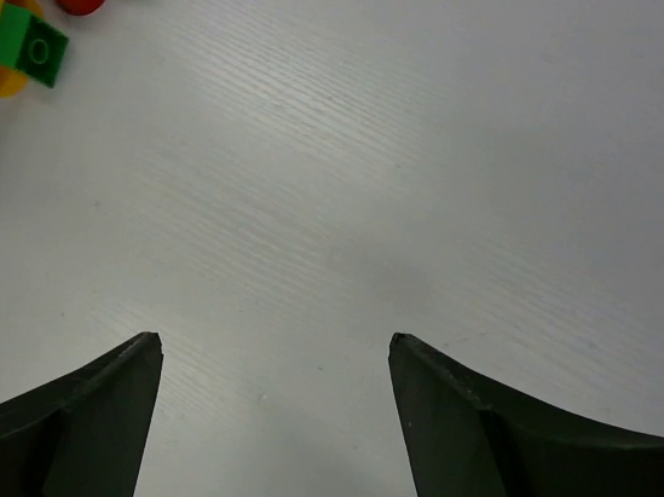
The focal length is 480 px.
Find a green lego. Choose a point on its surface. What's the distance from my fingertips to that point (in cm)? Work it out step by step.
Where the fingertips would meet: pixel (273, 343), depth ≈ 14.9 cm
Green lego: pixel (28, 45), depth ≈ 25.3 cm
Forward = object depth - fingertip depth = 25.3 - 14.9 = 10.4 cm
Right of the fingertips ≈ -13.1 cm
Down from the fingertips ≈ -14.5 cm
Straight-line distance = √(forward² + right² + down²) = √(10.4² + (-13.1)² + (-14.5)²) = 22.1 cm
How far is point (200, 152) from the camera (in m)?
0.26
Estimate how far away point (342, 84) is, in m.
0.24
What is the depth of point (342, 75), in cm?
23.8
